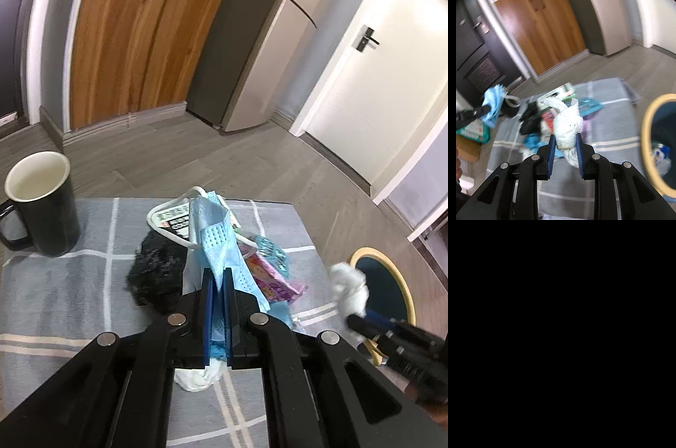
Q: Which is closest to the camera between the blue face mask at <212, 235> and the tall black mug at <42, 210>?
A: The blue face mask
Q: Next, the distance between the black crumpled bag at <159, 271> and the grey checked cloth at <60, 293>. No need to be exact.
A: About 13 centimetres
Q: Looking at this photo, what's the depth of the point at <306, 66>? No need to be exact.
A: About 110 centimetres
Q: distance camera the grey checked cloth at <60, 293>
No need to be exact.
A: About 21 centimetres
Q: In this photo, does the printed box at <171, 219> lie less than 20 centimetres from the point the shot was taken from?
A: Nope
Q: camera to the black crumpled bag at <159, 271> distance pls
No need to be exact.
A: About 24 centimetres
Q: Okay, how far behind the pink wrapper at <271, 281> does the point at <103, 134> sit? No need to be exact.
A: About 45 centimetres
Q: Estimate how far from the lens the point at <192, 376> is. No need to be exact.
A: About 20 centimetres
